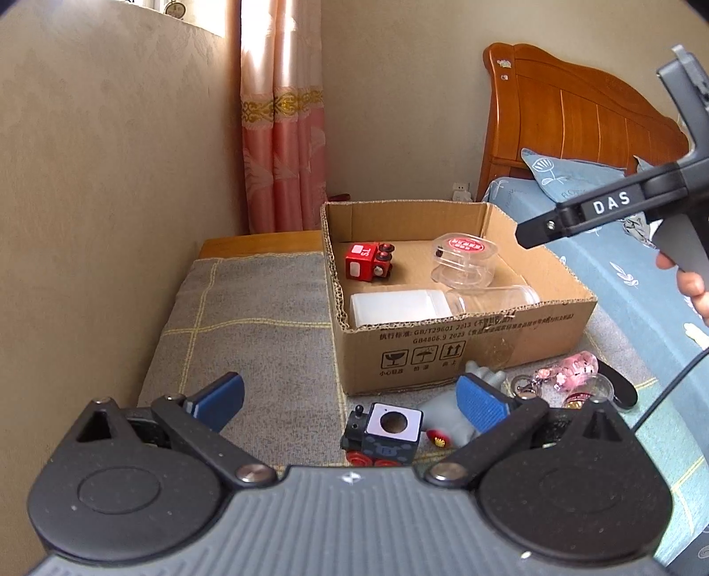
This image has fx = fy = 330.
Need the closer of the spot at pixel (143, 111) and the spot at pixel (248, 437) to the camera. Answer in a sentence.
Of the spot at pixel (143, 111) and the spot at pixel (248, 437), the one in front from the camera's view is the spot at pixel (248, 437).

Need the closer of the spot at pixel (515, 321) and the spot at pixel (146, 187) to the camera. Answer in a sentence.
Of the spot at pixel (515, 321) and the spot at pixel (146, 187), the one in front from the camera's view is the spot at pixel (515, 321).

Need the closer of the spot at pixel (157, 360) and the spot at pixel (567, 253) to the camera. Answer in a sentence.
Of the spot at pixel (157, 360) and the spot at pixel (567, 253), the one in front from the camera's view is the spot at pixel (157, 360).

How far does the camera sit from the spot at pixel (479, 66)? Answer in a sentence.
Along the camera's viewing axis, the spot at pixel (479, 66) is 1.096 meters out.

Measure how far the spot at pixel (515, 321) and the spot at pixel (146, 187) are from each other. Answer in a sentence.
The actual distance between the spot at pixel (515, 321) and the spot at pixel (146, 187) is close to 0.394 meters.

How much is the distance from the spot at pixel (248, 437) to the spot at pixel (143, 111)? Answer in a sentence.
The Euclidean distance from the spot at pixel (248, 437) to the spot at pixel (143, 111) measures 0.351 meters.

